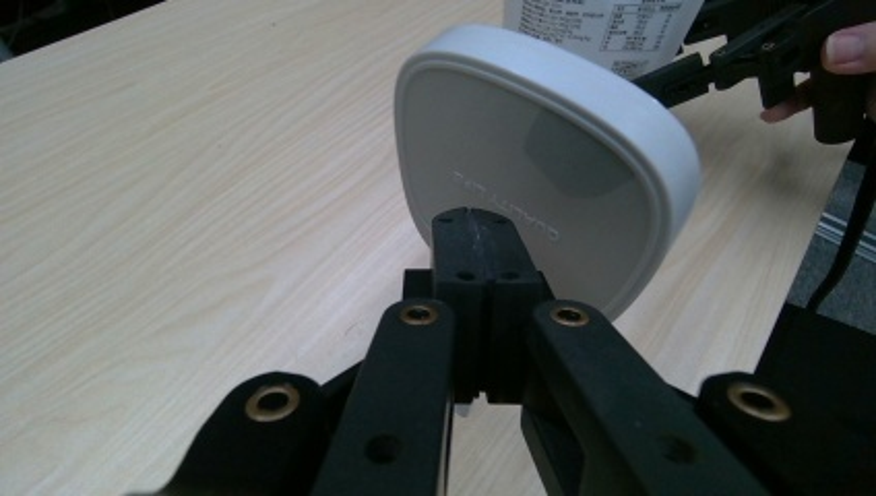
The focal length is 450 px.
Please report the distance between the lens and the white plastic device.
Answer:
91 mm
